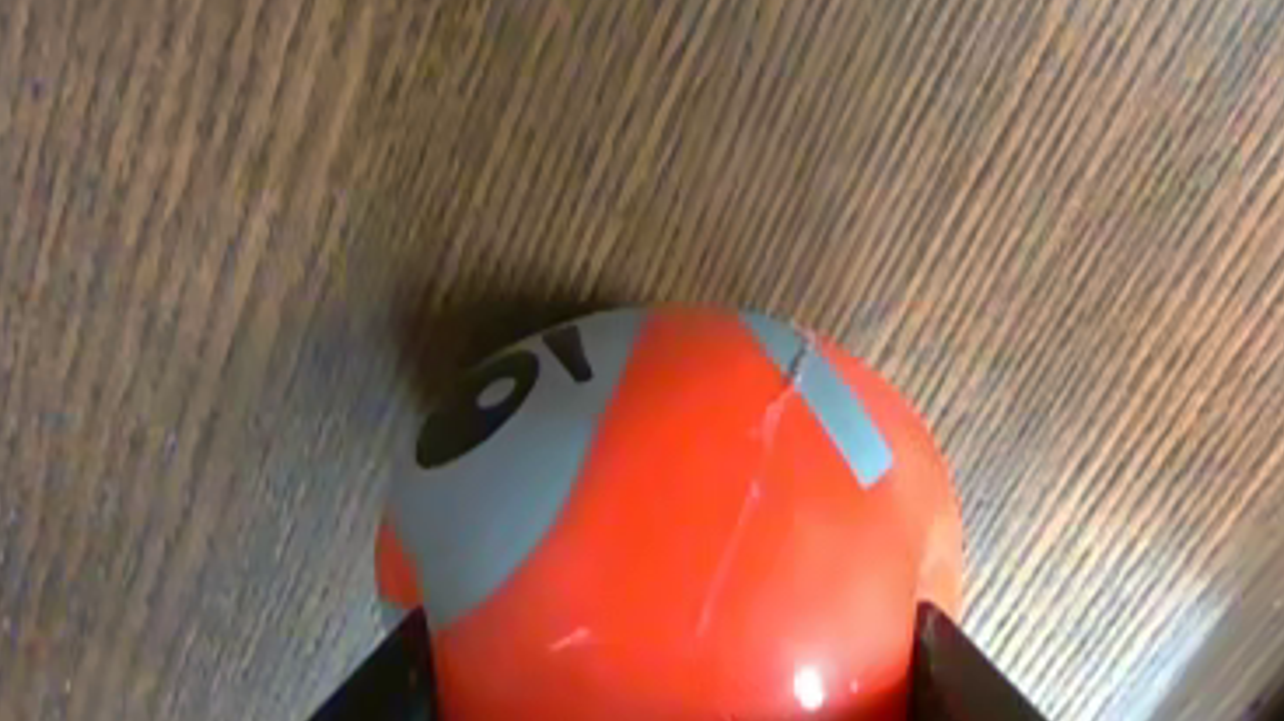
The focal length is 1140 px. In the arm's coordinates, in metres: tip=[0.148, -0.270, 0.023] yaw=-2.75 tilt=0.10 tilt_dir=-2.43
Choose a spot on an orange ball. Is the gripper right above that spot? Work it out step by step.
Orange ball: at (669, 537)
Spot straight below the gripper: (677, 664)
Gap right in the image ≈ -0.002 m
Gap up in the image ≈ 0.019 m
Image right, in the arm's axes = (cos(yaw), sin(yaw)) = (cos(-2.75), sin(-2.75)) = (-0.924, -0.382)
Image up, in the arm's axes = (-sin(yaw), cos(yaw)) = (0.382, -0.924)
Move = gap right * image right + gap up * image up = -0.002 * (-0.924, -0.382) + 0.019 * (0.382, -0.924) = (0.009, -0.017) m
New position = tip + move = (0.148, -0.270) + (0.009, -0.017) = (0.157, -0.287) m
Distance to move = sqrt(0.009^2 + (-0.017)^2) = 0.019 m
Lined up (within 0.02 m)? 0.019 < 0.02, so yes
